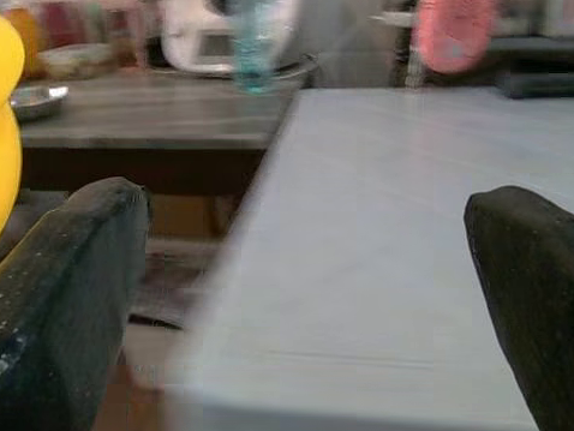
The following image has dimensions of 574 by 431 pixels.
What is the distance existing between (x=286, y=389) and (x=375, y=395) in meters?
0.040

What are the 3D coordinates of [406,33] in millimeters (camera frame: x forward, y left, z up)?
(953, -239, 366)

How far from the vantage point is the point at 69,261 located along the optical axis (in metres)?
0.067

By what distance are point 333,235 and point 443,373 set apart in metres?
0.150

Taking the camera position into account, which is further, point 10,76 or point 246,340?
point 246,340

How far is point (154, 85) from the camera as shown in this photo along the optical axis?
3.110 feet

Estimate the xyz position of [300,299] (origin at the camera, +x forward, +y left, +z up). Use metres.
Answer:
(0.294, -0.008, -0.050)

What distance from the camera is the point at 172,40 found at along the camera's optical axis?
1.006 metres

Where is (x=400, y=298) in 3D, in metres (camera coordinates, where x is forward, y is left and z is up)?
(0.294, -0.067, -0.049)

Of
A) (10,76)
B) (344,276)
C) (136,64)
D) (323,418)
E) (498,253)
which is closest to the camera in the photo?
(498,253)

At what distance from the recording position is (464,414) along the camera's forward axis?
0.707 feet

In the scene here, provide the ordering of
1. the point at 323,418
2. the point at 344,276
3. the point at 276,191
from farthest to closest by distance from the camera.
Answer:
the point at 276,191, the point at 344,276, the point at 323,418

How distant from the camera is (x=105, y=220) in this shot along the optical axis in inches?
3.04

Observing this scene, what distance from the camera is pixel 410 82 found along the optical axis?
35.19 inches

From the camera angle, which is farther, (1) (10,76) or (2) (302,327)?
(2) (302,327)

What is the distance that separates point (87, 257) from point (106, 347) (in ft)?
0.057

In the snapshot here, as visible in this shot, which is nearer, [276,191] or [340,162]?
[276,191]

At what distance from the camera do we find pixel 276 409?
0.213 m

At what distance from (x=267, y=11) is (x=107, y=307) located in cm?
99.9

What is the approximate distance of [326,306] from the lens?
0.287m

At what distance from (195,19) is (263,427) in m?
0.963

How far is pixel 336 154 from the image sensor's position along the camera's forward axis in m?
0.548

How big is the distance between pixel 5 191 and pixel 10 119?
2.9cm
